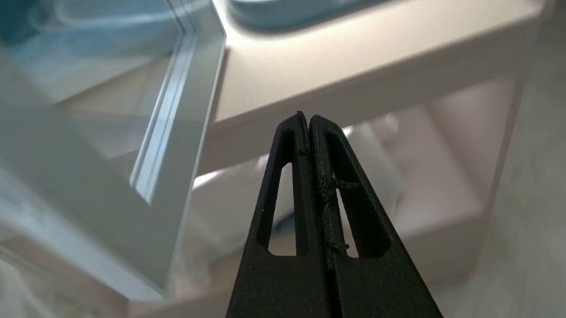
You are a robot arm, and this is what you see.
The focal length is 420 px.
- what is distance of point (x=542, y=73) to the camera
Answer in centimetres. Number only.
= 152.7
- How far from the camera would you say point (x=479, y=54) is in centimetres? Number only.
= 53.2
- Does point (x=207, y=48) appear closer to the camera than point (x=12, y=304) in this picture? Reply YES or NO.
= YES
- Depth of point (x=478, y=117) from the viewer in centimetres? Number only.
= 77.8
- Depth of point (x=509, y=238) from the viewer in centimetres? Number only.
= 124.4
